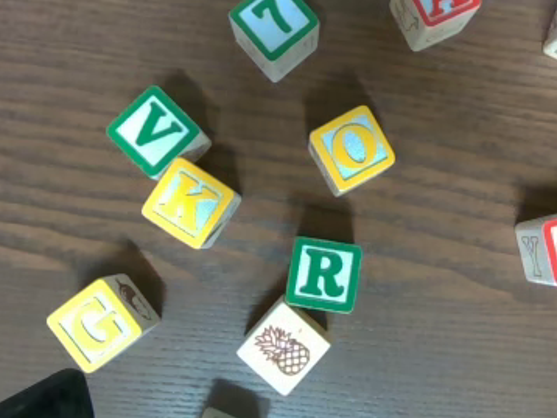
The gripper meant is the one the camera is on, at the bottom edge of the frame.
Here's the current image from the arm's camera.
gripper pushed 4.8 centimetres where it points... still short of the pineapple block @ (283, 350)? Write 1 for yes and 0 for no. 1
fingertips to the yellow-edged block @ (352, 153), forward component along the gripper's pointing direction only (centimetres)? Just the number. 14.4
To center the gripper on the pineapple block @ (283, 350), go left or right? left
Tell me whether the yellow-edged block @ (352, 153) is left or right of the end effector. right
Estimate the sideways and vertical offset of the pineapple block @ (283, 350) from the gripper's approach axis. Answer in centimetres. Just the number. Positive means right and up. [-1.9, -7.4]
